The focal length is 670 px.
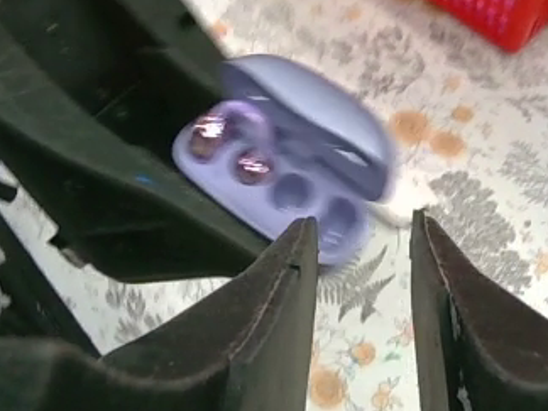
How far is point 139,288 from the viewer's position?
23.11 inches

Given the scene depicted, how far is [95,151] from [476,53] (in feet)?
1.79

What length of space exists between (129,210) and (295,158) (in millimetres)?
58

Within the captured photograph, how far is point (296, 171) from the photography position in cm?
19.7

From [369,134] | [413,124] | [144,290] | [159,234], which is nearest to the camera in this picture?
[369,134]

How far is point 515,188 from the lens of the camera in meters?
0.59

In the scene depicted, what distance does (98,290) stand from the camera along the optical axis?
591 mm

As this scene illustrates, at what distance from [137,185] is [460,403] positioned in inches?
5.89

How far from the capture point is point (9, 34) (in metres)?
0.20

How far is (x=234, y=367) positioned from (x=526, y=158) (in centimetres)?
58.3

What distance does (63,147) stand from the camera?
0.20 meters

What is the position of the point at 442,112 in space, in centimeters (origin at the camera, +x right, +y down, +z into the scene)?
(16.5, -9.1, 63.3)

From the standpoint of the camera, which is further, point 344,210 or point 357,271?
point 357,271

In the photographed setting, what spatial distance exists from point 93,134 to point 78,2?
5.4 cm

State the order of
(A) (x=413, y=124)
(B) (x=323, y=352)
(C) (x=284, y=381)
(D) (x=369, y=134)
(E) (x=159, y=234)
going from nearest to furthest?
(C) (x=284, y=381), (D) (x=369, y=134), (E) (x=159, y=234), (B) (x=323, y=352), (A) (x=413, y=124)

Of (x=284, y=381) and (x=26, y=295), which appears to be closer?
(x=284, y=381)

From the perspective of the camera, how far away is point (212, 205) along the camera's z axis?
201 millimetres

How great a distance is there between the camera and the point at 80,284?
1.953 feet

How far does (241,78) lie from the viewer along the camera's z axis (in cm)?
19.5

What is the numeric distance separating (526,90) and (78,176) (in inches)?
21.15

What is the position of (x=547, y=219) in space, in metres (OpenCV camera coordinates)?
(0.243, 0.013, 0.570)

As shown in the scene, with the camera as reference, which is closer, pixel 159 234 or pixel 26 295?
pixel 159 234

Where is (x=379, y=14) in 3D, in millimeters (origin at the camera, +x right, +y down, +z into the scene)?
(114, -207, 699)
